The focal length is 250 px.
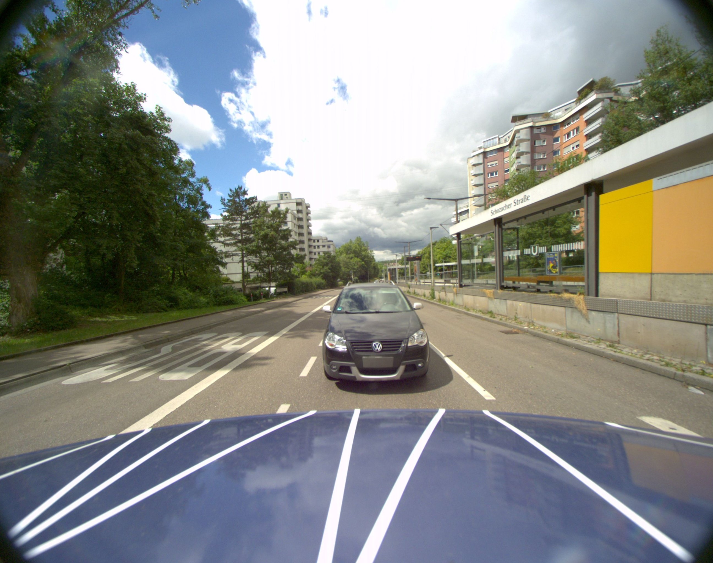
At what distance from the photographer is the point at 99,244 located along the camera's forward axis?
8.83 m

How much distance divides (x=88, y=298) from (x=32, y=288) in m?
6.06

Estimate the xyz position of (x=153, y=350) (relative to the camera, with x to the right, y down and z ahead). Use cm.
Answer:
(-540, 173, 660)

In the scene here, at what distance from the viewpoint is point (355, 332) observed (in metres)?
3.81

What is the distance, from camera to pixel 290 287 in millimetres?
28139

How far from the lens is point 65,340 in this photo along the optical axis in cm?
708

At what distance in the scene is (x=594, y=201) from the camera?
5.10 metres

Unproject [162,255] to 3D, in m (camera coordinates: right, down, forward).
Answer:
(-11.94, -1.74, 15.34)

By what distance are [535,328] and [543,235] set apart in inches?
1279

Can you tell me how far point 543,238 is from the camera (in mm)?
31760

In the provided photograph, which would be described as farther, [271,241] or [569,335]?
[271,241]

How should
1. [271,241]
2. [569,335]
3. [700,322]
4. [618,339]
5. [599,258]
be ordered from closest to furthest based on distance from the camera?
[700,322], [618,339], [599,258], [569,335], [271,241]

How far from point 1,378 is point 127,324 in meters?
6.49

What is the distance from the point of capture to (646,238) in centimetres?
422

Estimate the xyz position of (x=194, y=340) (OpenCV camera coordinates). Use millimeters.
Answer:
(-5127, 1764, 7832)

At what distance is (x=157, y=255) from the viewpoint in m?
14.7

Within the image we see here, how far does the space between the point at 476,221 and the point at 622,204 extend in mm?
5453

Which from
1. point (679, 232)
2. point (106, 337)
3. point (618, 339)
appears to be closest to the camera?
point (679, 232)

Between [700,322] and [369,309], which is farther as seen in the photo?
[369,309]

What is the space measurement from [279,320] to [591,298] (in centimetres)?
1035

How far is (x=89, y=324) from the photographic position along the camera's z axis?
1048 cm

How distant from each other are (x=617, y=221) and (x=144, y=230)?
60.1ft

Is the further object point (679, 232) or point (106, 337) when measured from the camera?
point (106, 337)
